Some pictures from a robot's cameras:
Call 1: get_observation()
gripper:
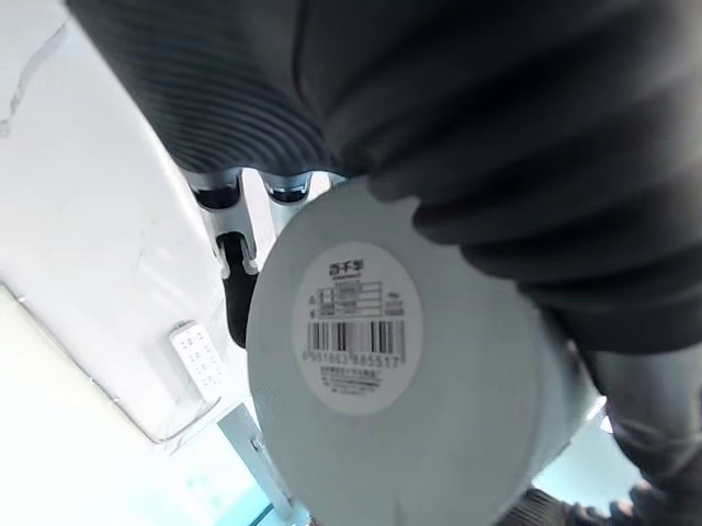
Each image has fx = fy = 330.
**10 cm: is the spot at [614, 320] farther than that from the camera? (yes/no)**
no

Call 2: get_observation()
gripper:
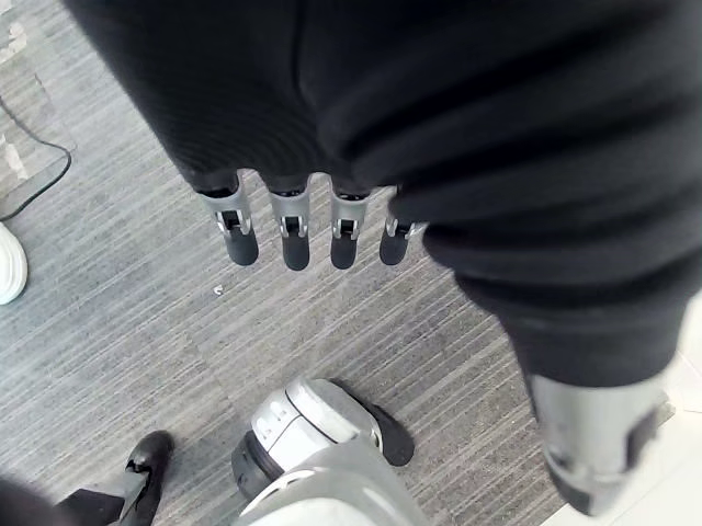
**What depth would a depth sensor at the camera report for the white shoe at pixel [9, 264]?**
56.8 cm

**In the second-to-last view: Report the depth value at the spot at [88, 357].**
62.1 cm

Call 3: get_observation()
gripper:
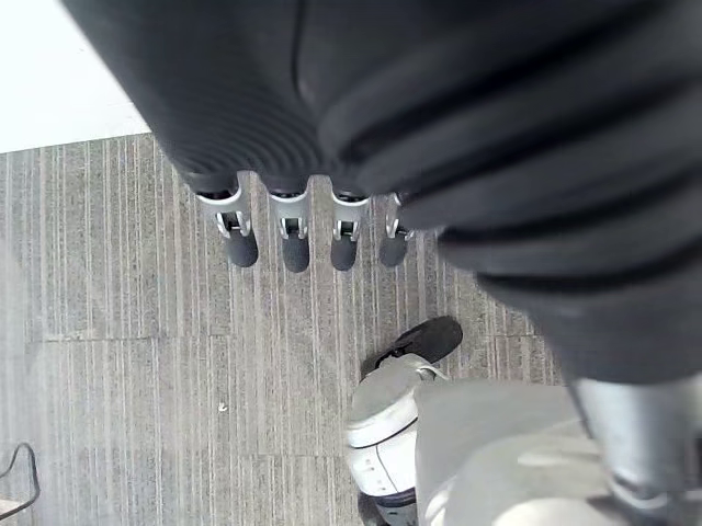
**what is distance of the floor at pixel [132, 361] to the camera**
55.9 cm

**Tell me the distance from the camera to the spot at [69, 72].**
45.3 cm

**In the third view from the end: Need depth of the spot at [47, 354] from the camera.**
51.3 cm

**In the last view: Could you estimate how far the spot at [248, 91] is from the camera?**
6.1 cm

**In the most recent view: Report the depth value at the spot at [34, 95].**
48.4 cm

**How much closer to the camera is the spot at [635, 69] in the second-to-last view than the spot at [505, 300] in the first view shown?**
2.8 cm

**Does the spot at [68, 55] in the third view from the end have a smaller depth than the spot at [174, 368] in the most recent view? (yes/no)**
yes

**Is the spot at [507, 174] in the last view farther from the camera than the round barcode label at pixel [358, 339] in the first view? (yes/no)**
no

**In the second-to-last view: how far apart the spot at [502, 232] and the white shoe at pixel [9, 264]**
81.3 cm

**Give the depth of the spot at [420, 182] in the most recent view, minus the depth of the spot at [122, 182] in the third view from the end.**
-47.4 cm

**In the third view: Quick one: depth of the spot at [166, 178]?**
56.3 cm

